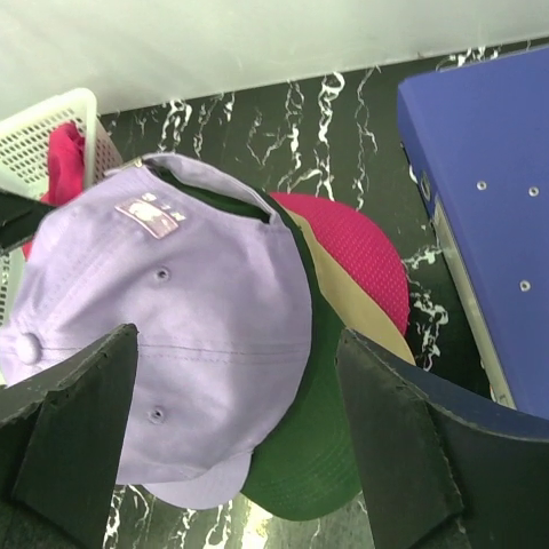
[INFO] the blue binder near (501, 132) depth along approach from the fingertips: 232 mm.
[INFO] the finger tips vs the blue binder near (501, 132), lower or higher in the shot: Lower.
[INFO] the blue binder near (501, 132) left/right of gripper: Right.
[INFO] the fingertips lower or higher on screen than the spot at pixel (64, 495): Higher.
